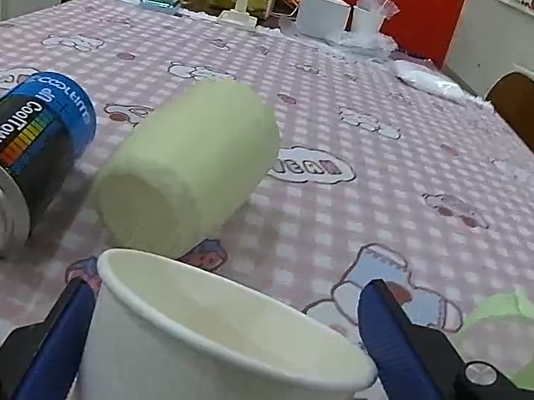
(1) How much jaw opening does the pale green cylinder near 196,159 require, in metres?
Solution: Roughly 0.068m.
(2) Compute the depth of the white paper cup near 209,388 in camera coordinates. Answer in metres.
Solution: Roughly 0.069m.
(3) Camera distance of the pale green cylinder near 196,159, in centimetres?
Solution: Roughly 21.3cm.
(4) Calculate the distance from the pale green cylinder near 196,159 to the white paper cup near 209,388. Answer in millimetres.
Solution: Roughly 151mm.
